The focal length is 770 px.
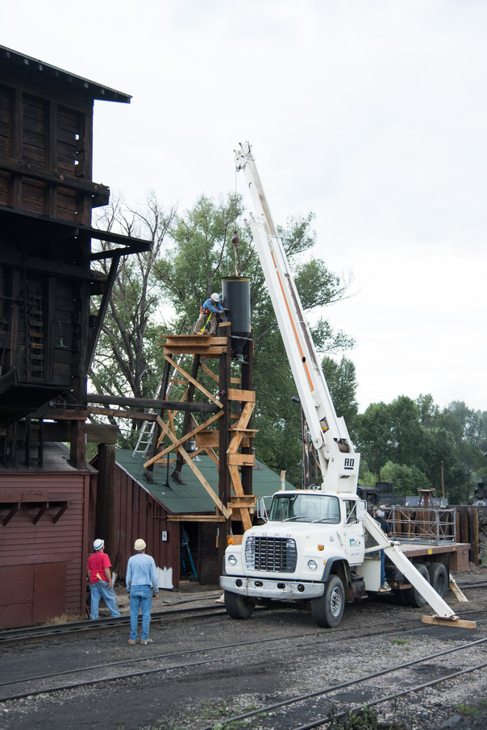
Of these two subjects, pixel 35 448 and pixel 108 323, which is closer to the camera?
pixel 35 448

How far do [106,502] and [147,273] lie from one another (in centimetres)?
2315

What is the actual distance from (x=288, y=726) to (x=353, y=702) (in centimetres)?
133

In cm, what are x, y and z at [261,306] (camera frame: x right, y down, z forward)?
(92, -300, 3944)

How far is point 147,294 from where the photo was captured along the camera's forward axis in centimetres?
4205

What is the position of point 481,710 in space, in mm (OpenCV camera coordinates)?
(2817, 4079, 9219)

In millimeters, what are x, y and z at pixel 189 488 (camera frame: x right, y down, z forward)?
(-1745, 3954, 24863)

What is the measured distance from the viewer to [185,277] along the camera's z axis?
39.2 metres

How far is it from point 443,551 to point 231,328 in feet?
28.0

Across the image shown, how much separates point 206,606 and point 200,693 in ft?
26.5

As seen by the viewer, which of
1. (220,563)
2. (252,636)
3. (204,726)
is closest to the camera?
(204,726)

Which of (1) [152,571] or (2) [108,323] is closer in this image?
(1) [152,571]

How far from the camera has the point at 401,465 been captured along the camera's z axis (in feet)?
252

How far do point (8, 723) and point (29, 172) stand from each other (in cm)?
1158

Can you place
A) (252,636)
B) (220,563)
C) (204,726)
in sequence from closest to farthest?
(204,726) < (252,636) < (220,563)

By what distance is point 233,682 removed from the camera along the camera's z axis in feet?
34.8

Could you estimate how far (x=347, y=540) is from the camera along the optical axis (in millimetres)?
15859

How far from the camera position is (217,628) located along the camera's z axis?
1523 centimetres

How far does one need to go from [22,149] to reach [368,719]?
1349 cm

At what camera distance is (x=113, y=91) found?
18131mm

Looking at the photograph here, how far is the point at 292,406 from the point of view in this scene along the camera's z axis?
39386mm

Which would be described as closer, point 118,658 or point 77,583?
point 118,658

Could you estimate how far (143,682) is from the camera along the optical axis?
1054 cm
